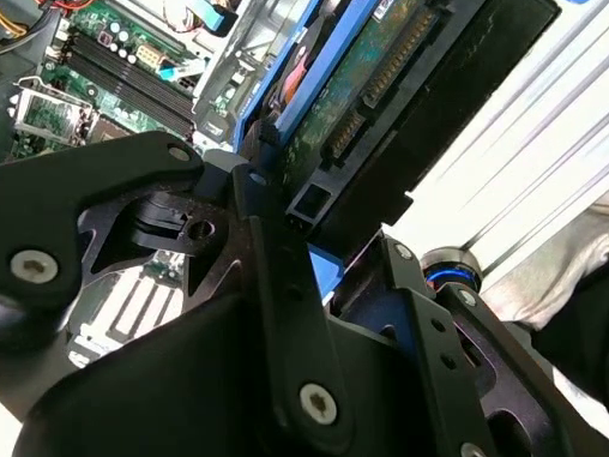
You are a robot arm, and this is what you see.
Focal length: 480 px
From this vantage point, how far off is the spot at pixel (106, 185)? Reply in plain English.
About 3.4 in from the camera.

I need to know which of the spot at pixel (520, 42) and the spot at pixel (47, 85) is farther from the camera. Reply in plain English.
That would be the spot at pixel (47, 85).

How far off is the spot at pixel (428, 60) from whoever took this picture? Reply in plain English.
Around 4.2 in.

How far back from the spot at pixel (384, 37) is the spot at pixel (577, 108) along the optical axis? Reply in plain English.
Depth difference is 12.2 in.

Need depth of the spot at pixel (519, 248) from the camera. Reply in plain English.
I'd estimate 20.1 in.

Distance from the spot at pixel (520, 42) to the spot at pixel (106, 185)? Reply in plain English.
3.6 in or so.

